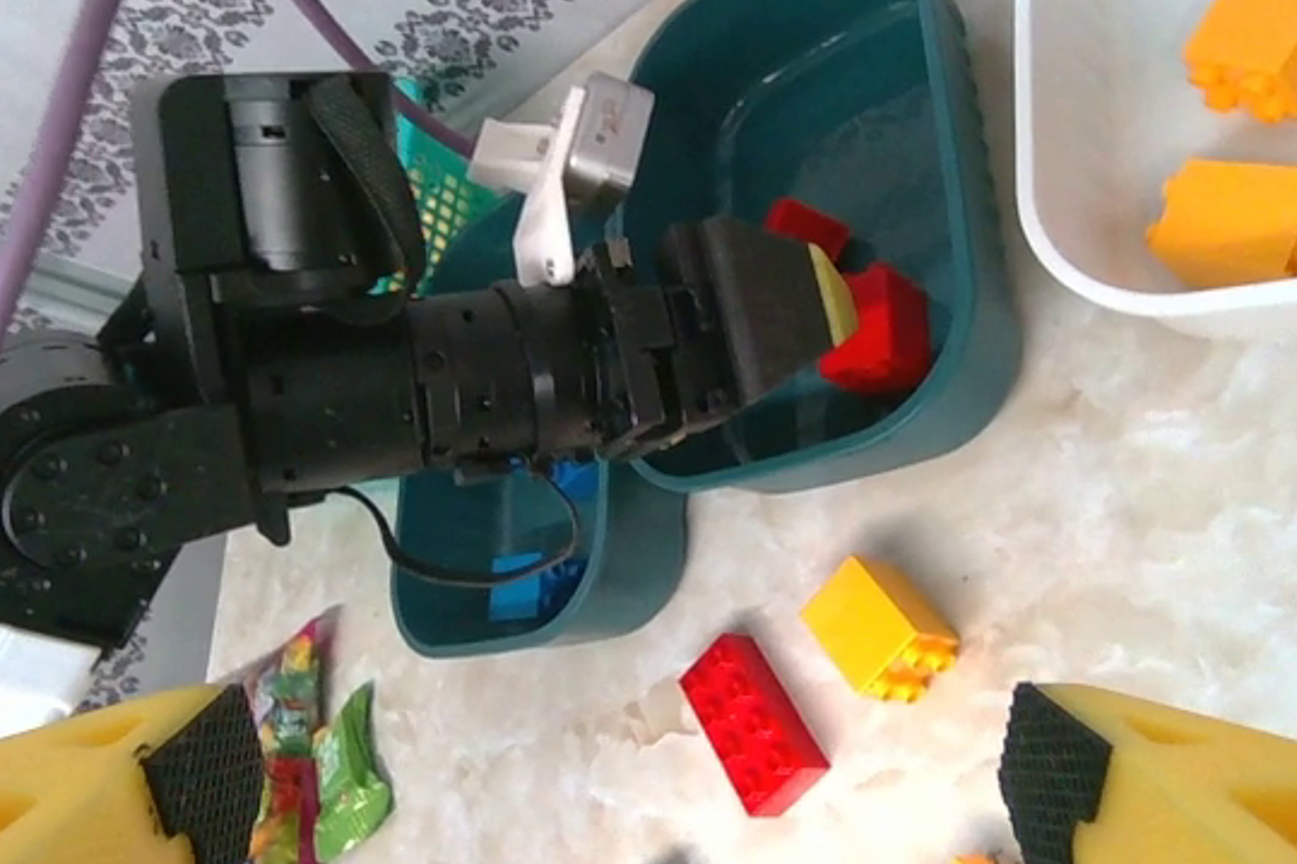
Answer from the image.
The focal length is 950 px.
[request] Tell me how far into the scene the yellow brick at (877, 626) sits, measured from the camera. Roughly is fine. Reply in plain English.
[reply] It's 33cm away.
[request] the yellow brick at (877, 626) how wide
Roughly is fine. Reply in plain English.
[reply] Roughly 5cm.
